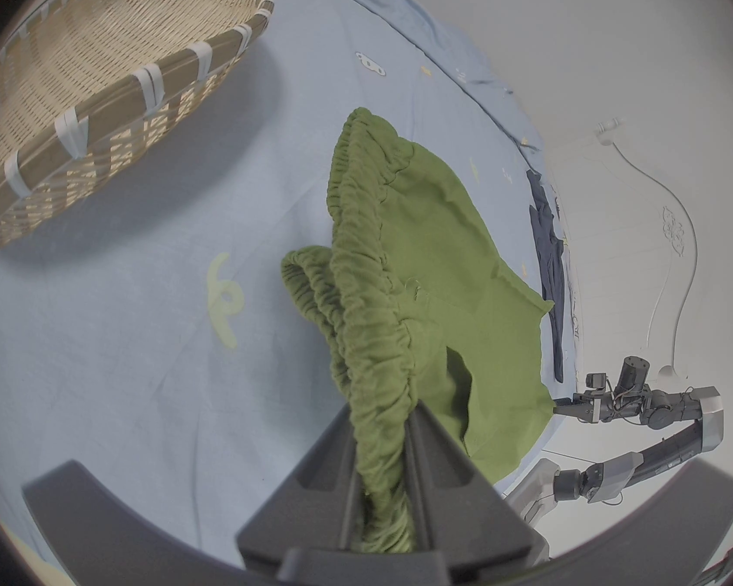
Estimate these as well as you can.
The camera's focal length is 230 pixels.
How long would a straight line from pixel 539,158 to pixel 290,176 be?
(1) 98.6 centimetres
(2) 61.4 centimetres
(1) 98.6 centimetres

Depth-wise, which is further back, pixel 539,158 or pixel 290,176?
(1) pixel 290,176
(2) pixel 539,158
(2) pixel 539,158

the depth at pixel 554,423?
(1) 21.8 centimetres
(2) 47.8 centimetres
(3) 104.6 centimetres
(2) 47.8 centimetres

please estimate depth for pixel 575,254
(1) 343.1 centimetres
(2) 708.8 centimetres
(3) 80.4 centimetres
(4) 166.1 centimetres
(3) 80.4 centimetres

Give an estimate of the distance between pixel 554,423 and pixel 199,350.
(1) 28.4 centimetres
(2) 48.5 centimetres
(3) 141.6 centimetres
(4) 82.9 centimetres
(4) 82.9 centimetres

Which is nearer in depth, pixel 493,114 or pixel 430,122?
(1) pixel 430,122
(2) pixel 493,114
(1) pixel 430,122

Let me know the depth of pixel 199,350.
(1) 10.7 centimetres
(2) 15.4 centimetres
(1) 10.7 centimetres

